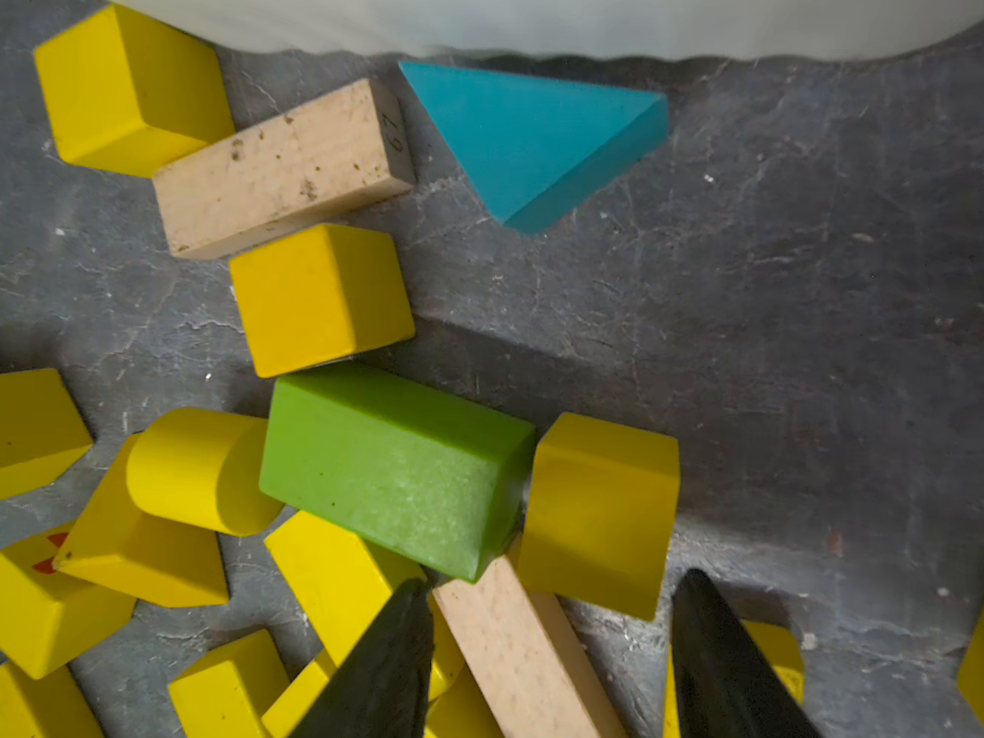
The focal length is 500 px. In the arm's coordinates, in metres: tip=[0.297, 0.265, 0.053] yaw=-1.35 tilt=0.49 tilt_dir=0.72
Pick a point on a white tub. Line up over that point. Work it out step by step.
White tub: at (650, 7)
Where the gripper would land: (565, 581)
Offset right in the image: about 0.017 m
Offset up in the image: about 0.107 m
Image right, in the arm's axes = (cos(yaw), sin(yaw)) = (cos(-1.35), sin(-1.35)) = (0.219, -0.976)
Image up, in the arm's axes = (-sin(yaw), cos(yaw)) = (0.976, 0.219)
Move = offset right * image right + offset up * image up = 0.017 * (0.219, -0.976) + 0.107 * (0.976, 0.219) = (0.108, 0.007) m
New position = tip + move = (0.297, 0.265) + (0.108, 0.007) = (0.405, 0.272) m
Length of the move = sqrt(0.108^2 + 0.007^2) = 0.108 m
Lined up before the move (within 0.02 m)? 0.108 >= 0.02, so no
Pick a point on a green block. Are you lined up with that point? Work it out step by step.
Green block: at (396, 459)
Where the gripper would land: (565, 581)
Offset right in the image: about -0.040 m
Offset up in the image: about 0.022 m
Image right, in the arm's axes = (cos(yaw), sin(yaw)) = (cos(-1.35), sin(-1.35)) = (0.219, -0.976)
Image up, in the arm's axes = (-sin(yaw), cos(yaw)) = (0.976, 0.219)
Move = offset right * image right + offset up * image up = -0.040 * (0.219, -0.976) + 0.022 * (0.976, 0.219) = (0.013, 0.044) m
New position = tip + move = (0.297, 0.265) + (0.013, 0.044) = (0.310, 0.309) m
Length of the move = sqrt(0.013^2 + 0.044^2) = 0.046 m
Lined up (within 0.02 m)? 0.046 >= 0.02, so no
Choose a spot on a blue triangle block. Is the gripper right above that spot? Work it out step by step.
Blue triangle block: at (540, 138)
Where the gripper would land: (565, 581)
Offset right in the image: about -0.005 m
Offset up in the image: about 0.087 m
Image right, in the arm's axes = (cos(yaw), sin(yaw)) = (cos(-1.35), sin(-1.35)) = (0.219, -0.976)
Image up, in the arm's axes = (-sin(yaw), cos(yaw)) = (0.976, 0.219)
Move = offset right * image right + offset up * image up = -0.005 * (0.219, -0.976) + 0.087 * (0.976, 0.219) = (0.084, 0.024) m
New position = tip + move = (0.297, 0.265) + (0.084, 0.024) = (0.381, 0.289) m
Length of the move = sqrt(0.084^2 + 0.024^2) = 0.087 m
Lined up (within 0.02 m)? 0.087 >= 0.02, so no
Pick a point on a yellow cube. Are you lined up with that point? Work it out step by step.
Yellow cube: at (132, 81)
Where the gripper would land: (565, 581)
Offset right in the image: about -0.114 m
Offset up in the image: about 0.109 m
Image right, in the arm's axes = (cos(yaw), sin(yaw)) = (cos(-1.35), sin(-1.35)) = (0.219, -0.976)
Image up, in the arm's axes = (-sin(yaw), cos(yaw)) = (0.976, 0.219)
Move = offset right * image right + offset up * image up = -0.114 * (0.219, -0.976) + 0.109 * (0.976, 0.219) = (0.081, 0.135) m
New position = tip + move = (0.297, 0.265) + (0.081, 0.135) = (0.378, 0.400) m
Length of the move = sqrt(0.081^2 + 0.135^2) = 0.157 m
Lined up (within 0.02 m)? 0.157 >= 0.02, so no
